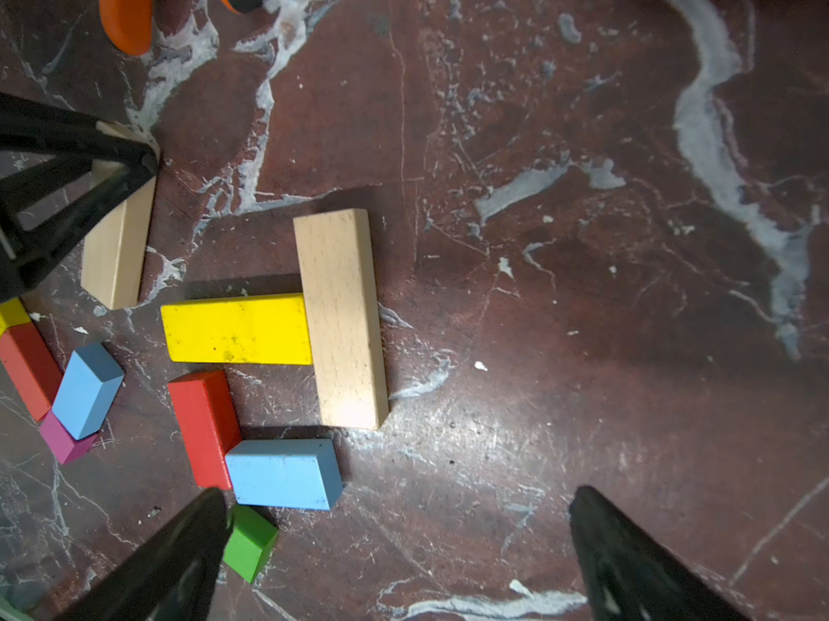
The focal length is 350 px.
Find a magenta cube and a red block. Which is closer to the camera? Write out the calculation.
Magenta cube: at (71, 449), depth ≈ 24.3 cm
Red block: at (199, 391), depth ≈ 18.8 cm
Comparison: 18.8 < 24.3
Answer: red block
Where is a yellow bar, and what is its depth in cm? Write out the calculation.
Position in the image: (226, 328)
Edge pixels: (234, 298), (238, 363)
Size in pixels = √((238 - 234)² + (363 - 298)²) = 65 px
True size ≈ 3.1 cm
Distance = focal length × true size / size in pixels = 350 × 3.1 / 65 = 16.7 cm
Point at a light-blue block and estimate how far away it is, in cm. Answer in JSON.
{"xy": [285, 473], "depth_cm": 17.8}
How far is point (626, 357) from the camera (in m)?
0.129
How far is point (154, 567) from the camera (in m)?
0.068
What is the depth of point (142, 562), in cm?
6.8
